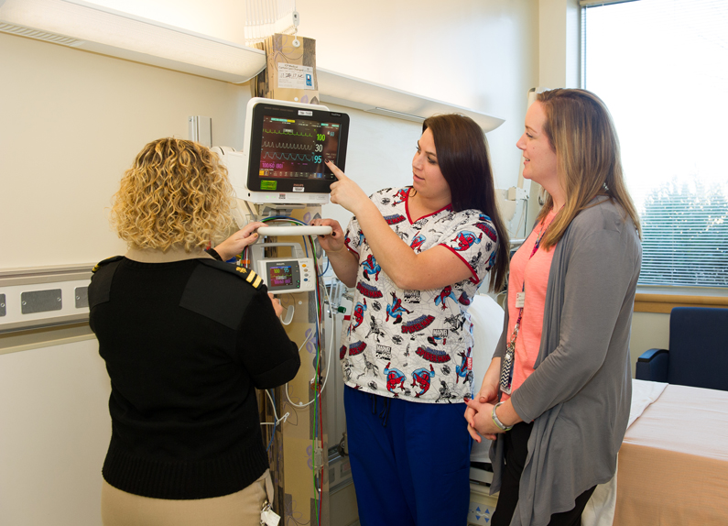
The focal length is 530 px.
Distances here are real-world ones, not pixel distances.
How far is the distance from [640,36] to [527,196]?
140 cm

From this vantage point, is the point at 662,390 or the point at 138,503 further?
the point at 662,390

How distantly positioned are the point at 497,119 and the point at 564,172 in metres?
2.10

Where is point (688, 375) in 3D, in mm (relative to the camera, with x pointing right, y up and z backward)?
(1843, -638, -3020)

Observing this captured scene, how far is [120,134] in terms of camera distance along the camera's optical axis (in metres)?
1.64

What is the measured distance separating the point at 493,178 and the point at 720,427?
1230 millimetres

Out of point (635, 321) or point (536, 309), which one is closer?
point (536, 309)

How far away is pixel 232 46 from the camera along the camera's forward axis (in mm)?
1606

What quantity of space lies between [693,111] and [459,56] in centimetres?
162

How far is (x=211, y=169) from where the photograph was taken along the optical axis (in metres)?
1.12

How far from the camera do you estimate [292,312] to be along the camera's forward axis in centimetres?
161

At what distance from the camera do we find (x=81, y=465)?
5.08 feet

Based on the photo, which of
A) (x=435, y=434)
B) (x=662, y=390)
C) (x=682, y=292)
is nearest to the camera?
(x=435, y=434)

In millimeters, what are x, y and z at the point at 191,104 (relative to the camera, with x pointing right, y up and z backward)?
(-588, 543, -1813)

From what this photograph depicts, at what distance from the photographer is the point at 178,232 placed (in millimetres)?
1039

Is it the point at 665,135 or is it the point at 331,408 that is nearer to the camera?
the point at 331,408

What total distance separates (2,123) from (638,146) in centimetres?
368

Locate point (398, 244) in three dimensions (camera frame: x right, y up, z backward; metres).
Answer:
(0.09, 0.05, -1.42)

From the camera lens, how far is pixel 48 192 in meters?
1.50

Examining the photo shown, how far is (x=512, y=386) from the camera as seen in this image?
1251 mm

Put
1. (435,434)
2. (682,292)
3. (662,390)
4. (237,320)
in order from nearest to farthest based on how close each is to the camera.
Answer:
(237,320) < (435,434) < (662,390) < (682,292)

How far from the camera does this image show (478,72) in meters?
3.43

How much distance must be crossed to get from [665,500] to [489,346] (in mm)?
821
